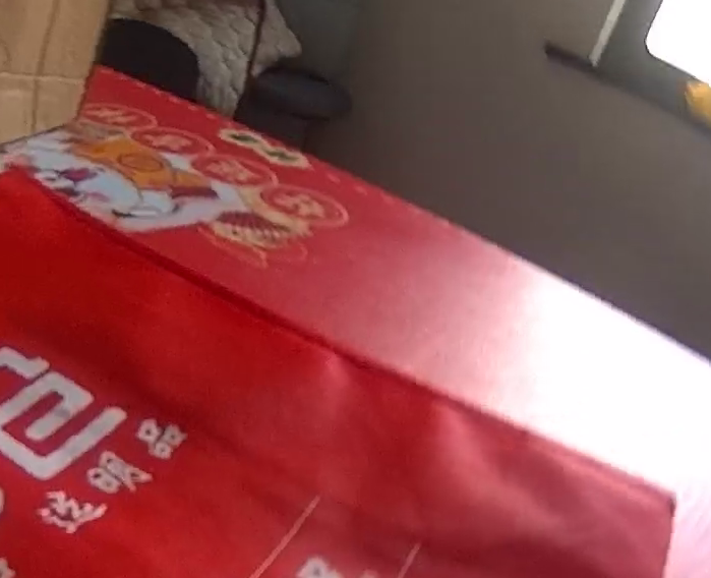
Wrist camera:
Query: What's the depth to the surface at [45, 296]?
A. 7.3 centimetres B. 15.5 centimetres C. 33.2 centimetres
Result: C. 33.2 centimetres
Query: How far away from the viewer does the surface at [573, 362] sit?
A. 51.5 centimetres B. 93.1 centimetres C. 15.8 centimetres D. 28.5 centimetres
Result: A. 51.5 centimetres
Query: How much distance lies between the surface at [626, 20] and the surface at [45, 296], point to point?
A. 128.9 centimetres B. 60.4 centimetres C. 28.3 centimetres
Result: A. 128.9 centimetres
Query: Depth to the surface at [626, 20], please.
A. 32.2 centimetres B. 65.1 centimetres C. 15.9 centimetres D. 131.8 centimetres
Result: D. 131.8 centimetres
Query: Can you tell how far the surface at [74, 318] is from the camera?
A. 69.1 centimetres B. 32.6 centimetres
Result: B. 32.6 centimetres
Query: distance camera the surface at [146, 365]
A. 18.0 centimetres B. 53.8 centimetres C. 31.1 centimetres D. 10.4 centimetres
Result: C. 31.1 centimetres
